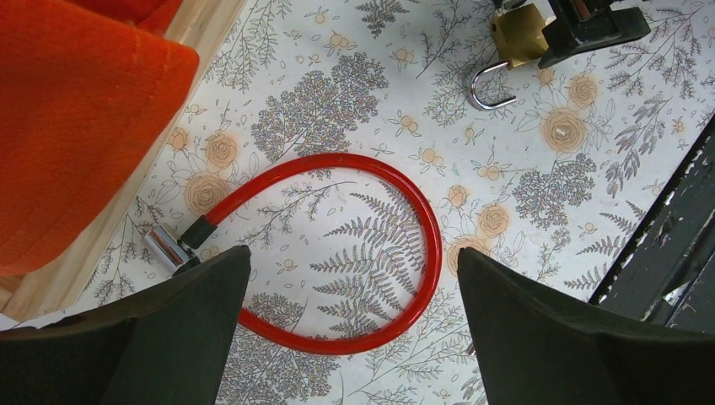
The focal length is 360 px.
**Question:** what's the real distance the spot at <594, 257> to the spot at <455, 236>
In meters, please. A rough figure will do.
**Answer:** Roughly 0.13m

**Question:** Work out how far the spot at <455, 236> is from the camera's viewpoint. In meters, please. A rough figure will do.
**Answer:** Roughly 0.32m

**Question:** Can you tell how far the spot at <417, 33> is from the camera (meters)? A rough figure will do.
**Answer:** Roughly 0.33m

